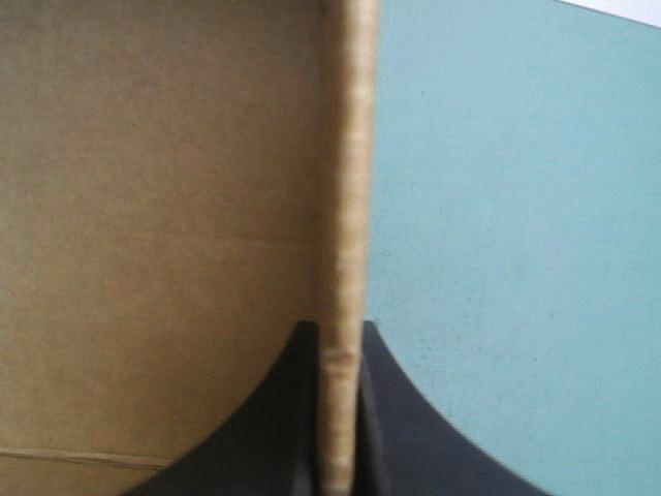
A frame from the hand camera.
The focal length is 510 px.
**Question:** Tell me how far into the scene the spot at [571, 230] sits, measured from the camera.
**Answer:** I'd estimate 44.5 centimeters.

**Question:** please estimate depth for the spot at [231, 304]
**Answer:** The spot at [231, 304] sits about 16.0 centimeters away.

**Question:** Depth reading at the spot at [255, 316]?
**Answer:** 16.1 centimeters, roughly.

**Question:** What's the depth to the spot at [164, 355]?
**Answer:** Approximately 16.5 centimeters.

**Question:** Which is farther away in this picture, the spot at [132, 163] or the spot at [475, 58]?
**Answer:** Probably the spot at [475, 58].

